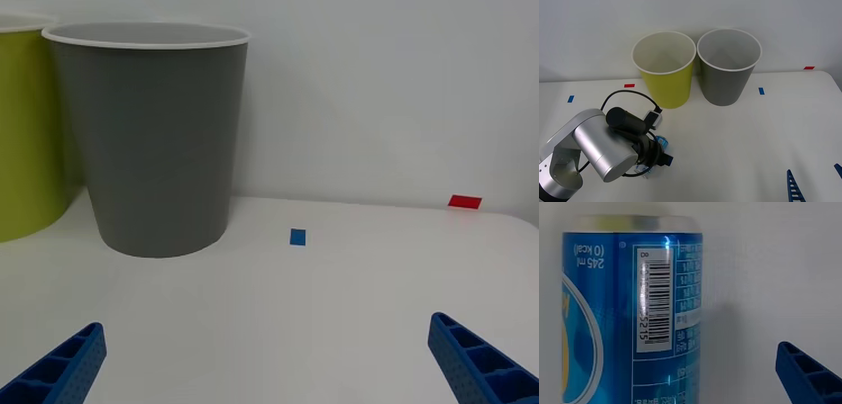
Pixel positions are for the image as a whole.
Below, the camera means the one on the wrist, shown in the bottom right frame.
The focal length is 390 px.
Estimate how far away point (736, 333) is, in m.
0.17
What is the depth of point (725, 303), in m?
0.17
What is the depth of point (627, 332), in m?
0.12
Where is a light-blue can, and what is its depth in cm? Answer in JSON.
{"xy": [632, 383], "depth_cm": 12.6}
